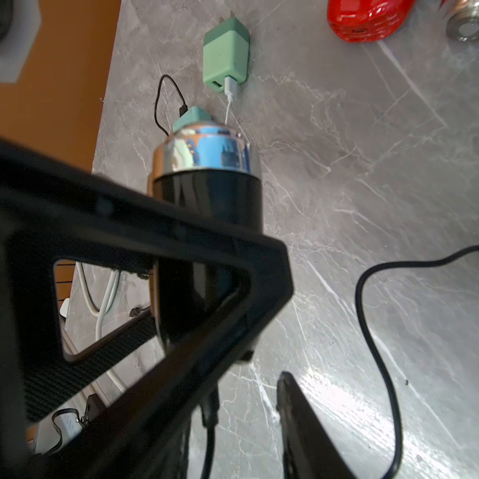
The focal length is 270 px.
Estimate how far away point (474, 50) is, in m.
0.151
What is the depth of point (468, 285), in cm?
14.6
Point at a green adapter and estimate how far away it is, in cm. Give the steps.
Position in the image: (226, 40)
Edge pixels: (203, 52), (248, 55)
Apparent size = √((248 - 203)² + (55 - 52)²) = 45 px
Real size ≈ 4.4 cm
Depth = focal length · real size / apparent size = 270 · 4.4 / 45 = 26.4 cm
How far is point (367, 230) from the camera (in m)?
0.180
